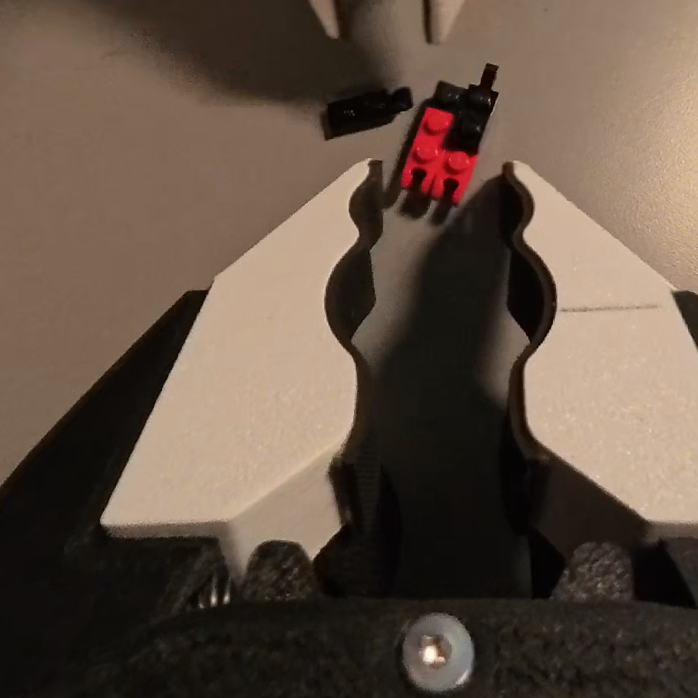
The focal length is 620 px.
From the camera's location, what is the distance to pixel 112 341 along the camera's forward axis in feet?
0.51

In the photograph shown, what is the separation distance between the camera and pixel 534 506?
7.7cm

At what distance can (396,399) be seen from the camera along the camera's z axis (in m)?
0.14

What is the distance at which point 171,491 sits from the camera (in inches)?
2.95

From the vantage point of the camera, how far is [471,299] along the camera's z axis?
0.14 meters

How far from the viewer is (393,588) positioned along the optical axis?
0.14m

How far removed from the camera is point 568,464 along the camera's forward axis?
2.75 inches

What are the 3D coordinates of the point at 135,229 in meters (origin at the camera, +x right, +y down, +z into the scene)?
(-0.051, -0.030, 0.158)

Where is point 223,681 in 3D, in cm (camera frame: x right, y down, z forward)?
(-0.9, 2.5, 5.7)

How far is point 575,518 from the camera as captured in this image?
0.07 metres

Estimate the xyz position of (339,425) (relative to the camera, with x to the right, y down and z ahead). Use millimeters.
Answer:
(0, 8, 78)

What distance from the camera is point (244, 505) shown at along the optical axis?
7.2cm
